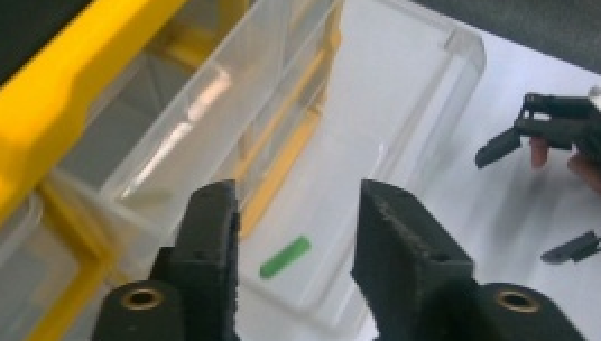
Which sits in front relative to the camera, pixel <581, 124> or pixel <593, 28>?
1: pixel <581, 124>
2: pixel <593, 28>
1
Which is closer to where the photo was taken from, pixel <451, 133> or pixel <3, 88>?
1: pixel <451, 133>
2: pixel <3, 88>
2
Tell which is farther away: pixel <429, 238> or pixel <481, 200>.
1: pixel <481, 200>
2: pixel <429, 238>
1
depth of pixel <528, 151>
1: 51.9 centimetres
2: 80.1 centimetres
1
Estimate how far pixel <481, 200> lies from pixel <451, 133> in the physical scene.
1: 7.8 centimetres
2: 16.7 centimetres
1
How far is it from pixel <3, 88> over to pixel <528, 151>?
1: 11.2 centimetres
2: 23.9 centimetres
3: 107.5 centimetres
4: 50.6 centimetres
4
